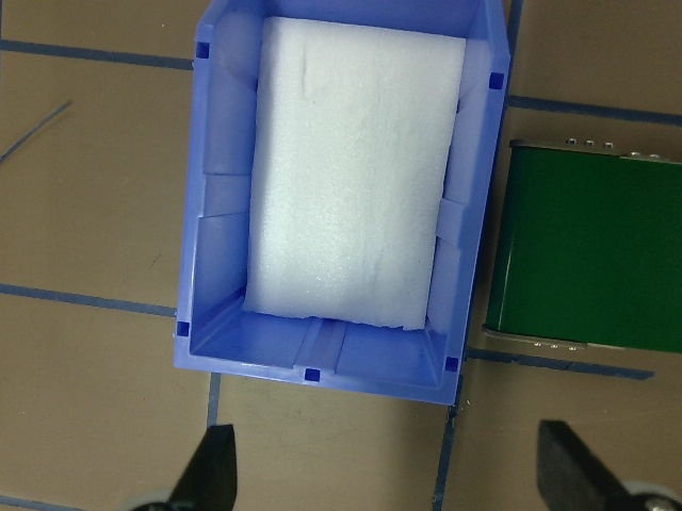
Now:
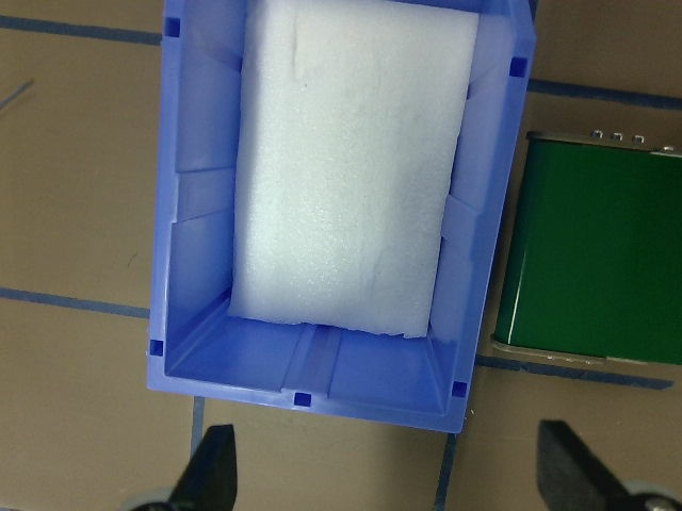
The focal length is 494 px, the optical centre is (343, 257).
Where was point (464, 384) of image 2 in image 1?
[455, 360]
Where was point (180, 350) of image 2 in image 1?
[203, 334]
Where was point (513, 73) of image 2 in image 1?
[491, 87]
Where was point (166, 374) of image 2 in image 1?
[191, 353]
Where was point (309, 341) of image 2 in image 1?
[317, 331]
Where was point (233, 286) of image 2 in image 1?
[248, 284]
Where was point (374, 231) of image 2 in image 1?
[375, 232]
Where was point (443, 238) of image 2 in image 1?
[438, 237]
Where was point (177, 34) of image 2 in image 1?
[206, 56]
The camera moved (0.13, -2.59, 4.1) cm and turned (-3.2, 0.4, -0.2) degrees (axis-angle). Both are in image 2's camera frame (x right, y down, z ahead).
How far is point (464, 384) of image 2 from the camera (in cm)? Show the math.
In image 1: (455, 360)
Lens distortion: small
With the camera's turn undone = (455, 360) rotated by (3.2, -0.4, 0.2) degrees = (450, 332)
Parallax in y = 332 - 384 = -52 px
Pixels from centre = 332 - 257 = 75 px
Depth = (focal length × move down - pixels from centre × move ahead) / parallax = (494 × (-2.59) - 75 × 4.1) / (-52) = (-1279.46 - 307.5) / (-52) = -1586.96 / (-52) = 30.5 cm
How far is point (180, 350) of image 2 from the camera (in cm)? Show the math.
In image 1: (203, 334)
Lens distortion: small
With the camera's turn undone = (203, 334) rotated by (3.2, -0.4, 0.2) degrees = (200, 306)
Parallax in y = 306 - 350 = -44 px
Pixels from centre = 306 - 257 = 49 px
Depth = (focal length × move down - pixels from centre × move ahead) / parallax = (494 × (-2.59) - 49 × 4.1) / (-44) = (-1279.46 - 200.9) / (-44) = -1480.36 / (-44) = 33.6 cm
